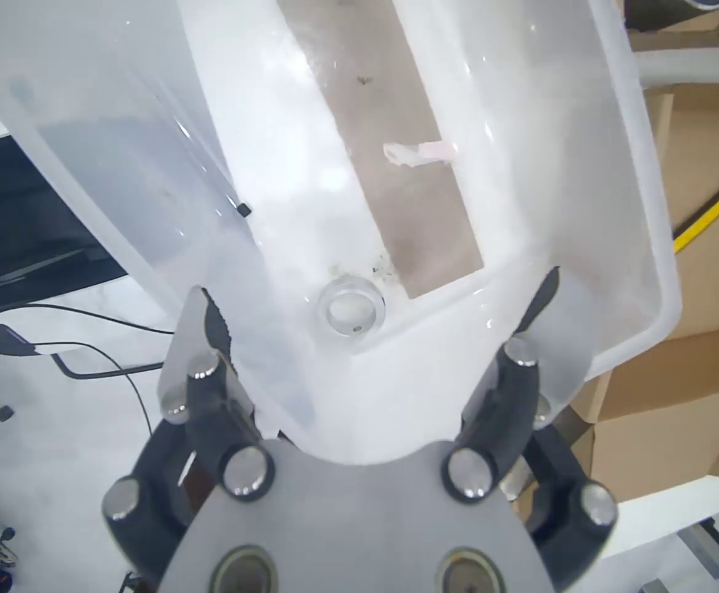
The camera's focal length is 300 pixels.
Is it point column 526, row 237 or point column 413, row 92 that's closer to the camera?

point column 413, row 92

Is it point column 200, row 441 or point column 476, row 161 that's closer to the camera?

point column 200, row 441

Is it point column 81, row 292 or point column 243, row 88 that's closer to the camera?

point column 243, row 88

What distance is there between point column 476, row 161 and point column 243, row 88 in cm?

15.3 cm

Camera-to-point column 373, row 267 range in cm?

21.8 cm

